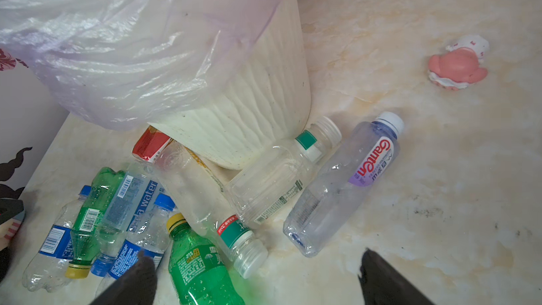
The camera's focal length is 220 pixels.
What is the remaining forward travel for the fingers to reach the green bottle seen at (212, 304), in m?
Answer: 0.08 metres
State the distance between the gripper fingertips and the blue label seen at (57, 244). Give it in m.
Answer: 0.44 metres
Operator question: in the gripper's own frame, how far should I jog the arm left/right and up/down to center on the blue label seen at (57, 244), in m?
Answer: Left: 0.33 metres, down: 0.22 metres
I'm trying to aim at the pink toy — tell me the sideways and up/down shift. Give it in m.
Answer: Right: 0.24 metres, up: 0.04 metres
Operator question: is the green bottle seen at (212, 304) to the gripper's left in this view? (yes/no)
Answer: Yes
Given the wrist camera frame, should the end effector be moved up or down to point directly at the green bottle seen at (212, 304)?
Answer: Down
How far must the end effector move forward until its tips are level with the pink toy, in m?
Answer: 0.22 metres
